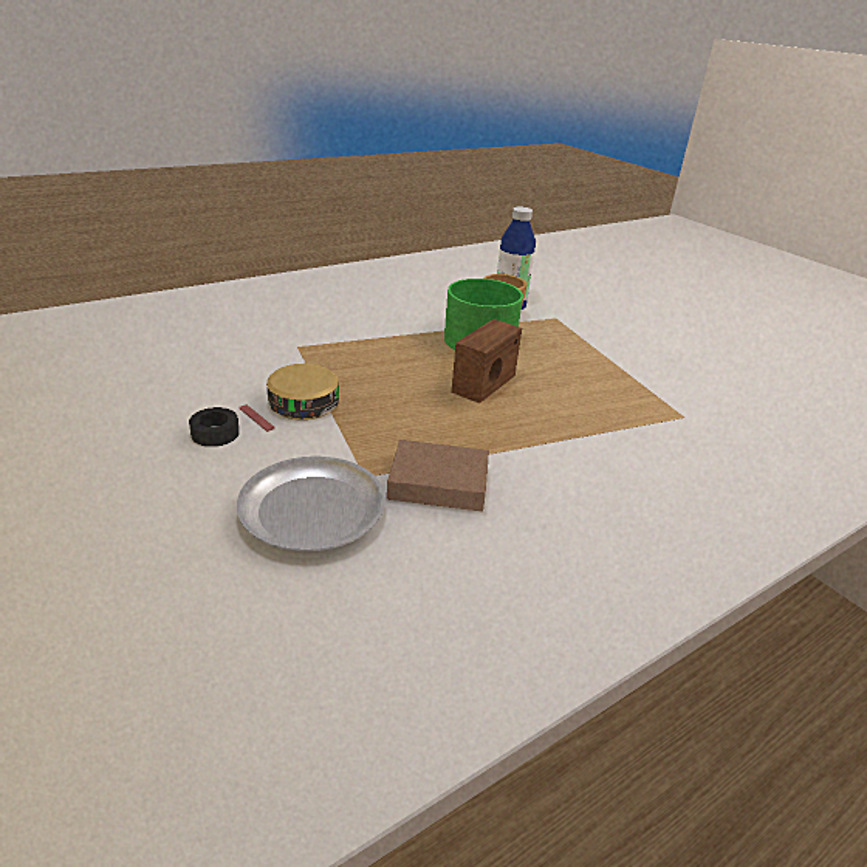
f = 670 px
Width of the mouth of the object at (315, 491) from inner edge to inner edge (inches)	5.2
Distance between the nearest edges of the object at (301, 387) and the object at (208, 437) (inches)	1.8
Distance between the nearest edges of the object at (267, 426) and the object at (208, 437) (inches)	0.8
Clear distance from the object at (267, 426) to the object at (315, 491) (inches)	3.3
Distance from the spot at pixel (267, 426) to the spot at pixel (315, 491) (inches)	5.3
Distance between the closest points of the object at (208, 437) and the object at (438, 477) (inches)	7.2
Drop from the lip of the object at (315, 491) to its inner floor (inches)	0.5
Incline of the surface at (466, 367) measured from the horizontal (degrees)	90
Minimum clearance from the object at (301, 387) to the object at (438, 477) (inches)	4.5
